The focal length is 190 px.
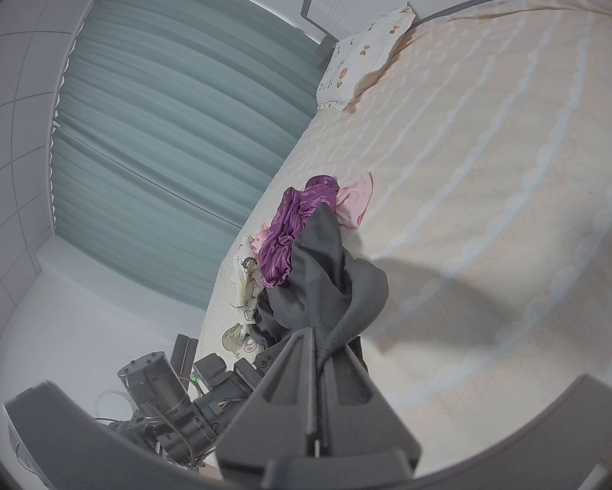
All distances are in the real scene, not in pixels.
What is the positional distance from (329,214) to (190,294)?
2.747 meters

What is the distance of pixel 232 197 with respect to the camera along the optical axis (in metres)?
1.674

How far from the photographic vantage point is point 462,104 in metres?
0.183

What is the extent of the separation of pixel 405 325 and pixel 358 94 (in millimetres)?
650

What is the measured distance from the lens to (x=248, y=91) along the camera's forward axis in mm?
1162

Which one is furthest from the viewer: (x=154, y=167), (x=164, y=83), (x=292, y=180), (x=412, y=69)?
(x=154, y=167)

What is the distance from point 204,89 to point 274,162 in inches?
32.42

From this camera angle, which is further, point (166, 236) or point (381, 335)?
point (166, 236)

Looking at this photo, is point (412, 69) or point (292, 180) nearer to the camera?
point (412, 69)

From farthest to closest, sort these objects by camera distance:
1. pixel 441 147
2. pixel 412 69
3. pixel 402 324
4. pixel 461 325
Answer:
pixel 412 69 → pixel 441 147 → pixel 402 324 → pixel 461 325

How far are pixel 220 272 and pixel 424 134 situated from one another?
1618 mm

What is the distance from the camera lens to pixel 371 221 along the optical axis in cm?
27.6

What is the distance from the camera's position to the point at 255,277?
41.0 centimetres

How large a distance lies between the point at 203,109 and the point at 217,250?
1394 mm

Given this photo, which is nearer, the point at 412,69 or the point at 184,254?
the point at 412,69

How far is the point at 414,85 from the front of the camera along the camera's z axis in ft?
0.961

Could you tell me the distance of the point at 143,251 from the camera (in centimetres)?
188.8

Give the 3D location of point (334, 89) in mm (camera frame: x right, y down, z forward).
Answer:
(104, -585, 592)

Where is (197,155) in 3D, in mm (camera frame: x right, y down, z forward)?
(-919, -735, 1400)

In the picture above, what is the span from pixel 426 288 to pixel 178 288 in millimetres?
2861

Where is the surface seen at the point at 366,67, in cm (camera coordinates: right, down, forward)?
(19.1, -55.4, 44.3)

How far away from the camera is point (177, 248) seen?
1929 millimetres

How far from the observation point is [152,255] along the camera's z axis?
193.3 cm
